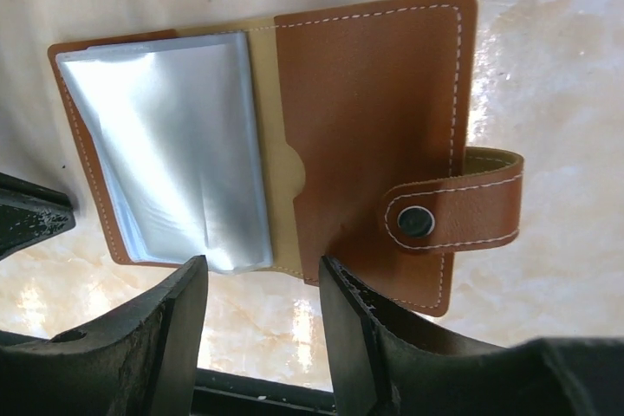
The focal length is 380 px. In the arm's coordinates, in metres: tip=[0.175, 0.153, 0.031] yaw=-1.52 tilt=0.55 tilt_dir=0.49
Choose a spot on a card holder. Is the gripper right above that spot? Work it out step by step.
Card holder: pixel (360, 67)
Where the gripper would land: (273, 244)
Error right in the picture ≈ 0.031 m
Error up in the picture ≈ 0.074 m
Picture right, in the arm's axes = (cos(yaw), sin(yaw)) = (cos(-1.52), sin(-1.52)) = (0.051, -0.999)
Picture up, in the arm's axes = (-sin(yaw), cos(yaw)) = (0.999, 0.051)
Move = error right × picture right + error up × picture up = 0.031 × (0.051, -0.999) + 0.074 × (0.999, 0.051) = (0.076, -0.027) m
New position = tip + move = (0.175, 0.153) + (0.076, -0.027) = (0.251, 0.126) m
Length of the move = √(0.076² + (-0.027)²) = 0.081 m
Lined up (within 0.02 m)? 0.081 ≥ 0.02, so no
